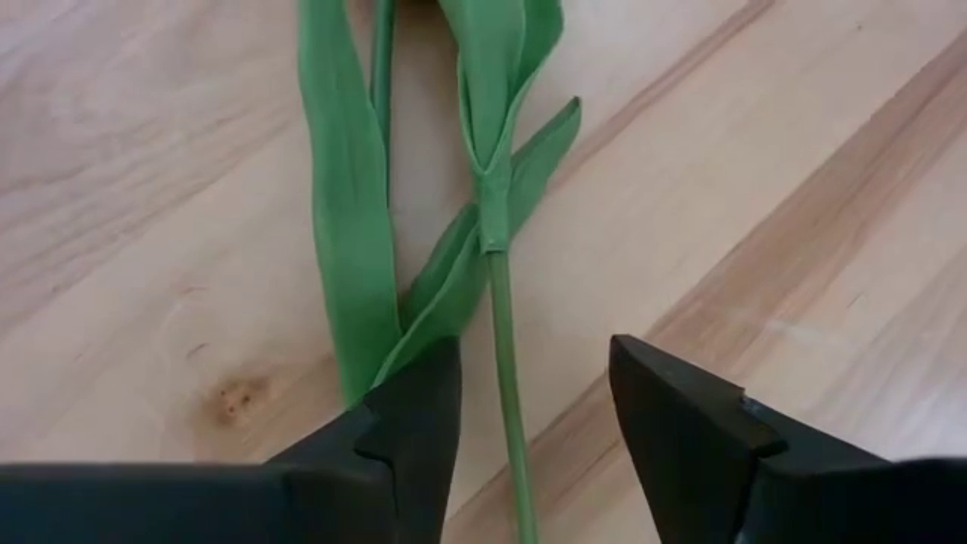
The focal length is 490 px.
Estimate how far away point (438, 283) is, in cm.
11.3
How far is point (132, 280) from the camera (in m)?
0.11
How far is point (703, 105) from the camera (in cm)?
12.9
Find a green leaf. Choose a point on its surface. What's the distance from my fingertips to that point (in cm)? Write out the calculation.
Where the fingertips would meet: pixel (533, 362), depth ≈ 11.0 cm
Green leaf: pixel (351, 213), depth ≈ 10.2 cm
Forward = object depth - fingertip depth = 10.2 - 11.0 = -0.8 cm
Right of the fingertips ≈ -3.9 cm
Down from the fingertips ≈ -3.2 cm
Straight-line distance = sqrt(forward^2 + right^2 + down^2) = sqrt((-0.8)^2 + (-3.9)^2 + (-3.2)^2) = 5.1 cm
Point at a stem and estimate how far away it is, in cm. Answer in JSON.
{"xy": [499, 265], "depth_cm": 11.2}
